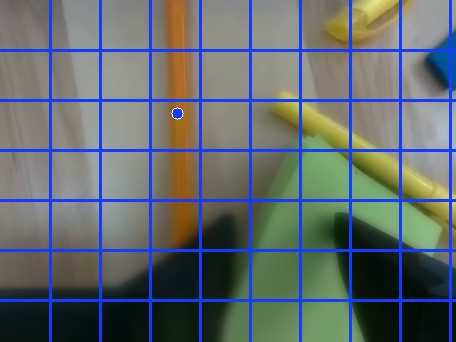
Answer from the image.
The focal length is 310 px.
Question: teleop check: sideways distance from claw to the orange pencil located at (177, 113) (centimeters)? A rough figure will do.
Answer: 4 to the left

